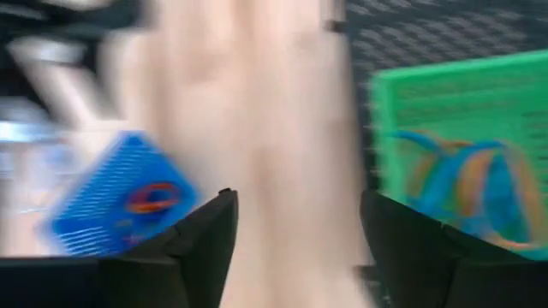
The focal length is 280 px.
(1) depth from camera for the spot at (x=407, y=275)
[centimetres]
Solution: 7.6 centimetres.
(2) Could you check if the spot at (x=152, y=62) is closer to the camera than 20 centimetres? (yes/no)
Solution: No.
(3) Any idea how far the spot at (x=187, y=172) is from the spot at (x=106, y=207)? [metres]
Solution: 0.118 metres.
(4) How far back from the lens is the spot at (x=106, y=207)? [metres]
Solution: 0.359 metres.
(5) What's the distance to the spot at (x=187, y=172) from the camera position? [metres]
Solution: 0.352 metres.
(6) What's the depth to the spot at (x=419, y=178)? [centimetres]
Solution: 29.2 centimetres.
